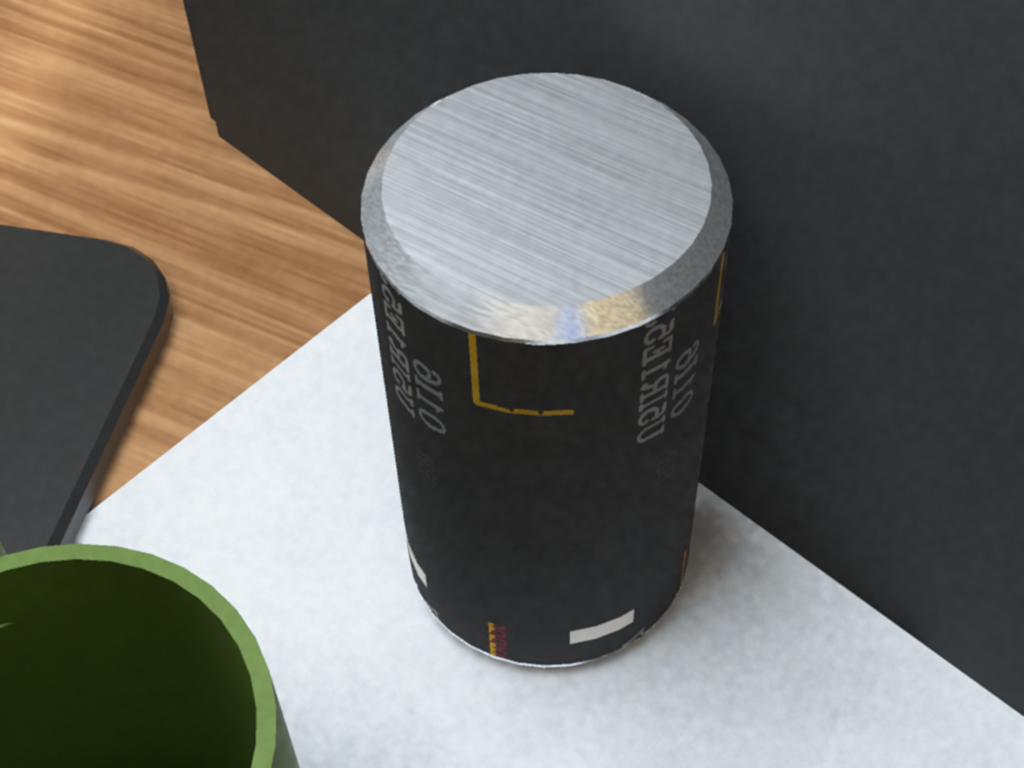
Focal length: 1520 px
### Depth to the can at (547,355), please.
1) 10.0 inches
2) 6.1 inches
3) 3.8 inches
1)

### Distance of the spot at pixel (779,292) from the lens?
1) 12.0 inches
2) 57.4 inches
3) 5.5 inches
4) 26.3 inches
1)

### How far is the spot at pixel (935,264) away from the can at (547,355)?
1) 2.9 inches
2) 5.9 inches
1)

### Which is farther out, the spot at pixel (360,514) or the spot at pixel (759,146)?
1) the spot at pixel (759,146)
2) the spot at pixel (360,514)
2)

### How much distance separates the camera from the spot at pixel (14,639)?
1) 5.4 inches
2) 10.5 inches
3) 2.8 inches
2)

### Need the camera-distance difference: the spot at pixel (446,590) minus the spot at pixel (935,264).
1) 2.4 inches
2) 1.6 inches
1)

### Tell me the distance between the camera and the spot at pixel (932,513).
1) 22.7 inches
2) 12.3 inches
2)

### How far would I have to move to get from the spot at pixel (932,513) to the spot at pixel (779,292) in a straight line?
1) 1.0 inches
2) 2.2 inches
3) 4.8 inches
4) 0.5 inches
2)

